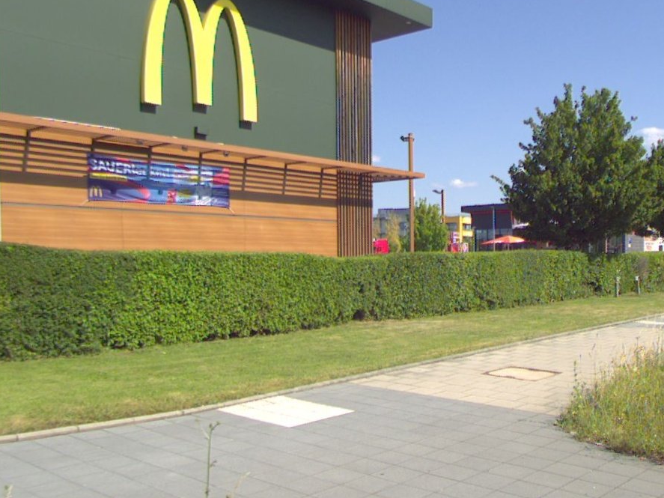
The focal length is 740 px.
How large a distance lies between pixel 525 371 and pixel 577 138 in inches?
614

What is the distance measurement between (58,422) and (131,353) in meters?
4.33

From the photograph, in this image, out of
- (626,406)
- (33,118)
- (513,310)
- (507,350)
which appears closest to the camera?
(626,406)

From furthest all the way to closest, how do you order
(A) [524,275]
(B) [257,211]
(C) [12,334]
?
(B) [257,211], (A) [524,275], (C) [12,334]

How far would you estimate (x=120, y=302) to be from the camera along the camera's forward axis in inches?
446

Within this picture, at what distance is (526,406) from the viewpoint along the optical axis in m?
7.30

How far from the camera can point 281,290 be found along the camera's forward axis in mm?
13388

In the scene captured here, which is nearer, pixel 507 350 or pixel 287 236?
pixel 507 350

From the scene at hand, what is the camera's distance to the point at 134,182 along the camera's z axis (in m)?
18.2

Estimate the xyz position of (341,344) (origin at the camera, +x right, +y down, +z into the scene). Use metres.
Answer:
(0.17, 1.48, 11.83)

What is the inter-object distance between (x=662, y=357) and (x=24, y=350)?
8303mm

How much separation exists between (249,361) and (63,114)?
9.37 metres

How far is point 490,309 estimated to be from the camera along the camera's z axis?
1776 centimetres

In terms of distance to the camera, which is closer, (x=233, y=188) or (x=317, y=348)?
(x=317, y=348)

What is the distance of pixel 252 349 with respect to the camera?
11.4 m

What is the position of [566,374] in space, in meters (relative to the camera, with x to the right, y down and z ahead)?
(2.95, 1.51, 9.05)

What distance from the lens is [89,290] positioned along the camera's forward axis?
11.0 meters

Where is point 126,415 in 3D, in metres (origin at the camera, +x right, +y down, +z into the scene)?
(-1.88, 1.48, 6.95)

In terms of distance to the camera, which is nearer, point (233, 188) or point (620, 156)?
point (233, 188)

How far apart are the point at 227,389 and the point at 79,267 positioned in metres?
3.83

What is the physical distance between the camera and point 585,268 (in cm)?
2215

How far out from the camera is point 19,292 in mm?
10515

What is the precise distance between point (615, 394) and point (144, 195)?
13.9 m
